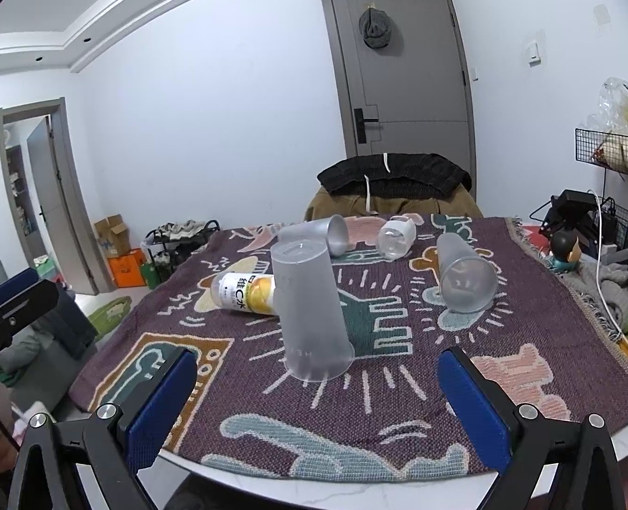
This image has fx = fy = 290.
How far is the spot at column 428, row 461 from where the picture was taken? (Unit: m)
0.19 m

How far is the smooth labelled bottle @ column 246, row 293 from where the picture was taken? (Unit: m)
0.42 m

How far is the spot at column 119, row 255 from where the picture was taken? (Unit: m)
2.30 m

How far is the spot at column 232, row 109 from where the picture was taken? (Unit: m)
1.79 m

How far is the spot at column 202, row 228 from where the picture was taken? (Unit: m)
2.02 m

How far is the spot at column 410, row 248 from where the picture was taken? (Unit: m)
0.59 m

Need to know the nearer one: the spot at column 109, row 284 or the spot at column 108, row 73.
the spot at column 108, row 73

What is the true 3D distance from the spot at column 428, row 461 to the smooth labelled bottle @ column 246, row 293? (Unit: m)
0.33 m

